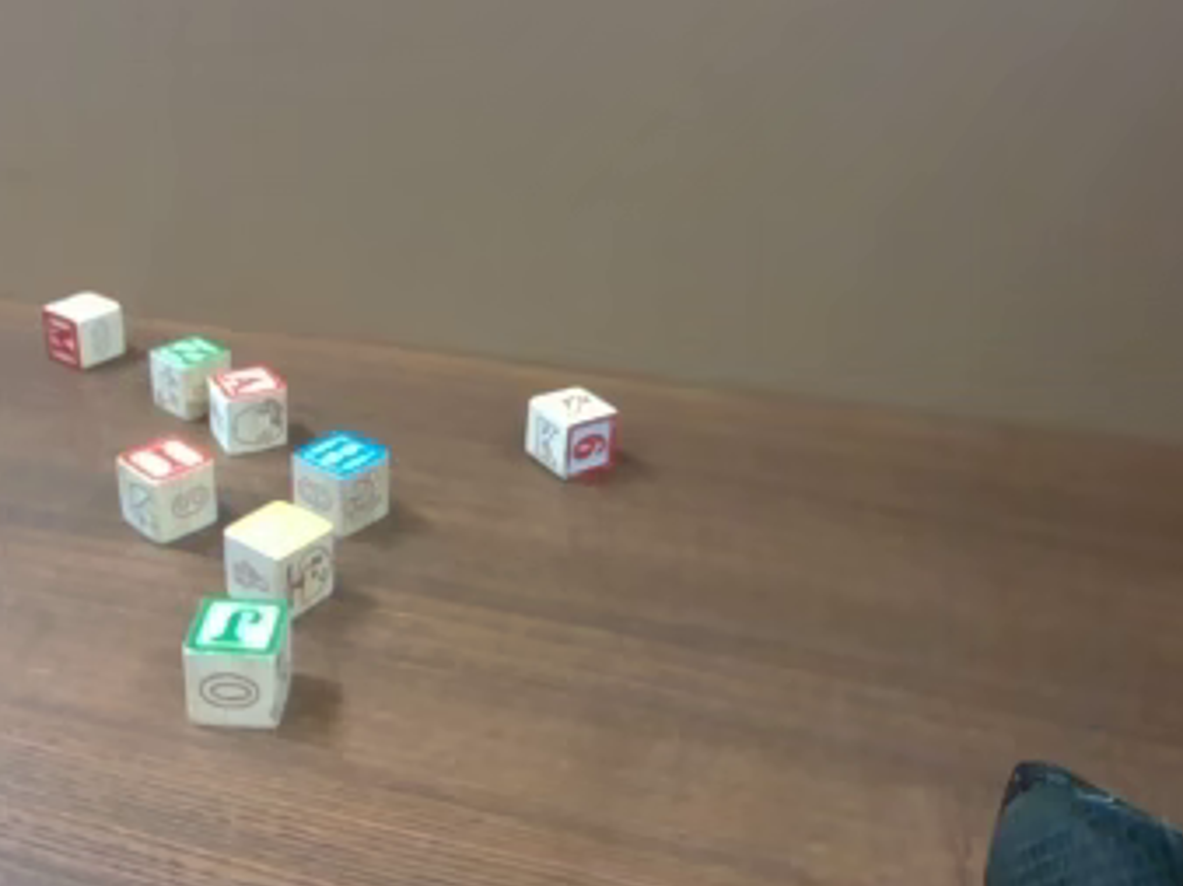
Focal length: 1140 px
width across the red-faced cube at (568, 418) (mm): 40
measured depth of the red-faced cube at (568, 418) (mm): 517
